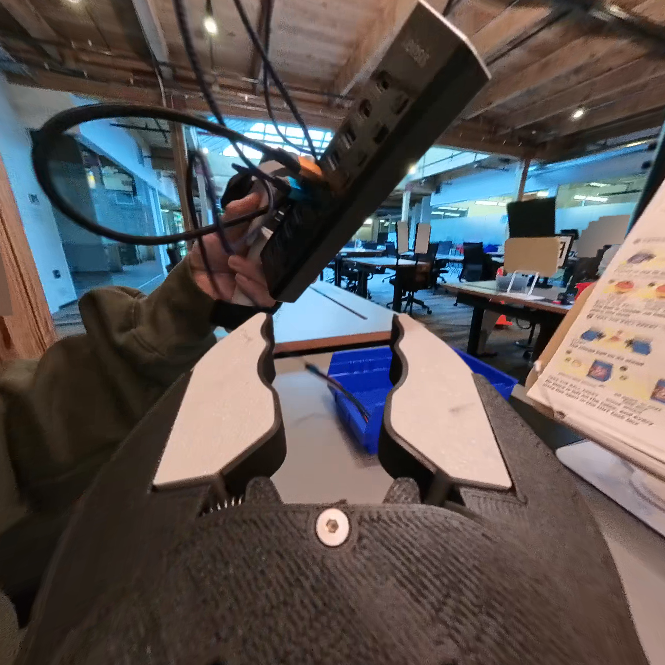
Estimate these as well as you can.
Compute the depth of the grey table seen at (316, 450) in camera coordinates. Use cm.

47 centimetres.

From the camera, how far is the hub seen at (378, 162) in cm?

14 centimetres.

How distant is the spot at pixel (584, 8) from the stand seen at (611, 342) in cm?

404 centimetres.

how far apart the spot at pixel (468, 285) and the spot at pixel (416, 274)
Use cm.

164 centimetres.

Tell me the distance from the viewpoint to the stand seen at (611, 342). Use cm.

38 centimetres.

